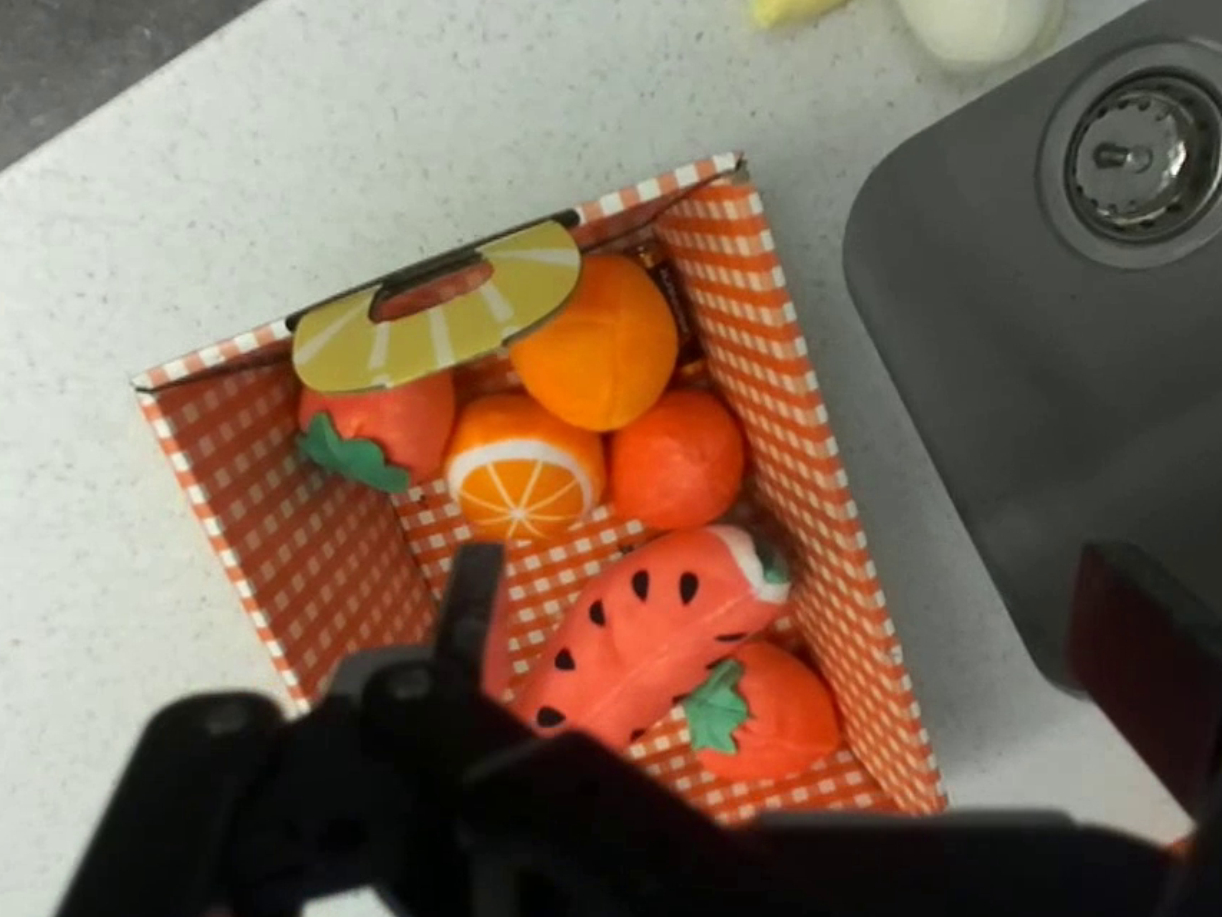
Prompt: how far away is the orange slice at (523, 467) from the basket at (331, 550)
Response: distance from the basket at (331, 550) to the orange slice at (523, 467) is roughly 0.070 m

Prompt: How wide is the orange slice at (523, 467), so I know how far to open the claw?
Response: The width across the orange slice at (523, 467) works out to 0.054 m.

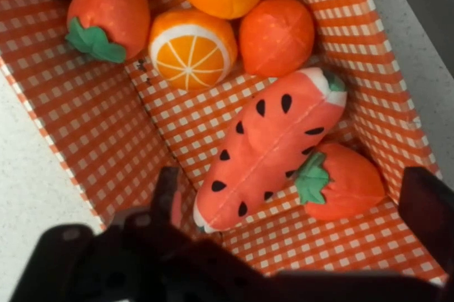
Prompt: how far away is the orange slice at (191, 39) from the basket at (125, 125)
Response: distance from the basket at (125, 125) to the orange slice at (191, 39) is roughly 0.078 m

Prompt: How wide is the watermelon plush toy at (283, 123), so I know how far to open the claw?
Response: The width across the watermelon plush toy at (283, 123) works out to 0.052 m.

